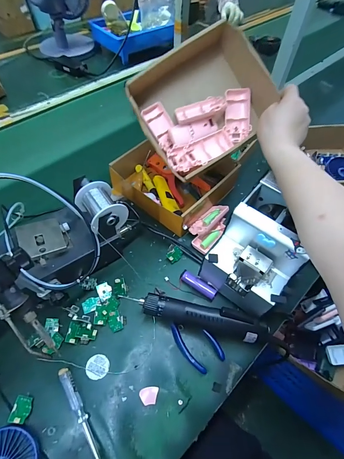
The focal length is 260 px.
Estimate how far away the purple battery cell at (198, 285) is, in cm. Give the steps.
Opposite edges: (181, 273), (215, 296)
True span: about 7.4 cm
Apparent span = sqrt((215 - 181)^2 + (296 - 273)^2) = 41 px
Distance from the camera = focal length * true span / apparent span = 260 * 7.4 / 41 = 46.9 cm
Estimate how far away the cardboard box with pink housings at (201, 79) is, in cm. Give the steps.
Opposite edges: (145, 135), (260, 59)
True span: about 25.0 cm
Apparent span = sqrt((260 - 145)^2 + (135 - 59)^2) = 138 px
Distance from the camera = focal length * true span / apparent span = 260 * 25.0 / 138 = 47.1 cm
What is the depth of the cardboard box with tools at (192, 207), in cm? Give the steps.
Opposite edges: (133, 147), (215, 205)
True span: about 22.4 cm
Apparent span = sqrt((215 - 133)^2 + (205 - 147)^2) = 100 px
Distance from the camera = focal length * true span / apparent span = 260 * 22.4 / 100 = 58.2 cm
